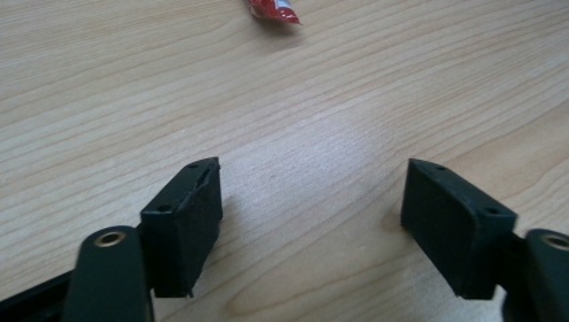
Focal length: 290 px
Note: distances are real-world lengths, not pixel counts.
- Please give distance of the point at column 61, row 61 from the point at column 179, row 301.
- 12.9 cm
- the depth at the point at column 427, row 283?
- It's 9.5 cm away.
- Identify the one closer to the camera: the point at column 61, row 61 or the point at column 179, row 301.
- Going with the point at column 179, row 301.
